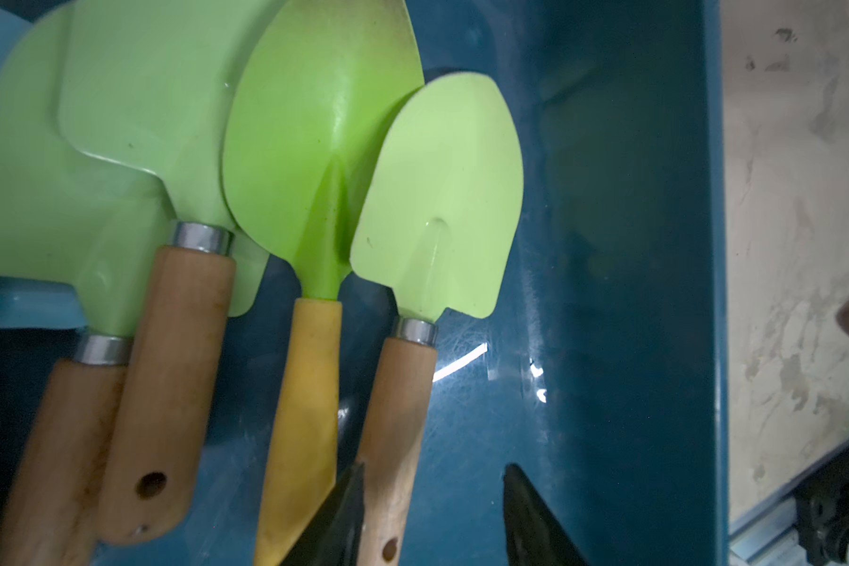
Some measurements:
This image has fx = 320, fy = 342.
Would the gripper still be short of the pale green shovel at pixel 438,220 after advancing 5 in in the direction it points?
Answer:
No.
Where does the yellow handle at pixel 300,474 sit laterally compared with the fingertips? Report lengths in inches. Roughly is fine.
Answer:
Left 2 in.
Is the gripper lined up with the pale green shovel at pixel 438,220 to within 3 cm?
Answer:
No.
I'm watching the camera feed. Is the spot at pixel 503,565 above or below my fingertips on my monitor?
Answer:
Below.
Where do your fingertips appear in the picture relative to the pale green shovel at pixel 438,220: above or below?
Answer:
Below.
